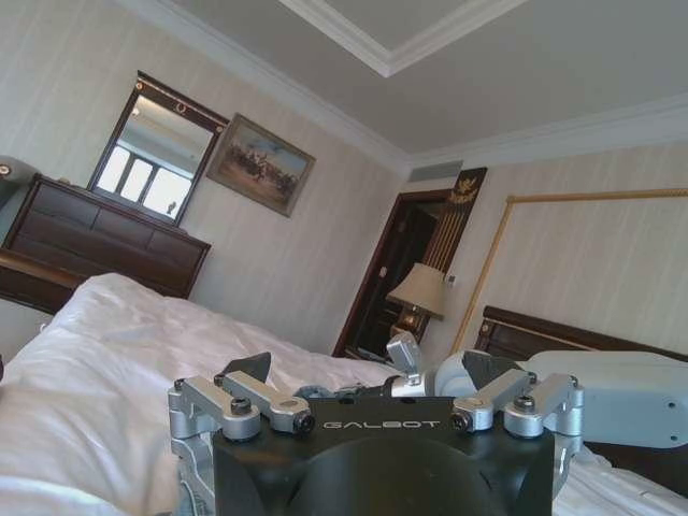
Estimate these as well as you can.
Estimate the distance that separates point x=324, y=31 and point x=446, y=256. Give it in m. Roughly is fine. Use a full sentence. Answer: As the crow flies, point x=324, y=31 to point x=446, y=256 is 1.8 m.
Point x=610, y=305 — depth, in m? Roughly is fine. Use a full sentence. Answer: From where the picture was taken, point x=610, y=305 is about 2.1 m away.
how far apart point x=52, y=26 and point x=610, y=305
Give it in m. Roughly is fine. Use a full sentence. Answer: The real-world distance between point x=52, y=26 and point x=610, y=305 is approximately 4.0 m.
Checking: how far is point x=52, y=26 from my camera right now, in m? Roughly is fine. Use a full sentence. Answer: The range from the camera to point x=52, y=26 is 3.0 m.
I'd like to know how much farther point x=324, y=31 is than point x=145, y=320 from where the camera is. Give it in m. Roughly is fine. Use a full sentence. Answer: Measured from the camera, point x=324, y=31 sits behind point x=145, y=320 by 1.7 m.
Depth reading at point x=173, y=184, in m? Roughly is fine. Use a full sentence. Answer: Point x=173, y=184 appears at a camera distance of 3.4 m.
In three-dimensional space, how far apart are point x=153, y=281 and point x=145, y=320, in m? Roughly is fine. Use a full sentence. Answer: Point x=153, y=281 and point x=145, y=320 sit about 2.1 m from each other.
